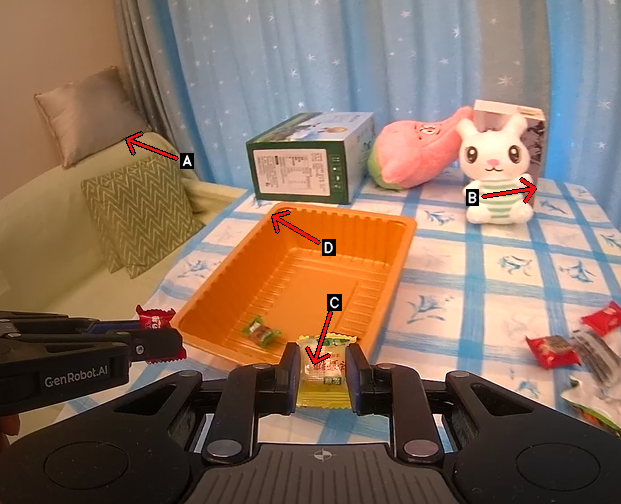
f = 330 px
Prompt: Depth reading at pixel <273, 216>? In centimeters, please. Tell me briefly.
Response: Pixel <273, 216> sits about 49.3 centimetres away.

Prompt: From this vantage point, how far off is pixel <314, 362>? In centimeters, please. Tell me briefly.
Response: About 12.9 centimetres from the camera.

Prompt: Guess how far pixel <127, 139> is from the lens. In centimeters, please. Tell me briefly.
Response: Pixel <127, 139> sits about 124.5 centimetres away.

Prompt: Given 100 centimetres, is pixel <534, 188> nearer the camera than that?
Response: Yes

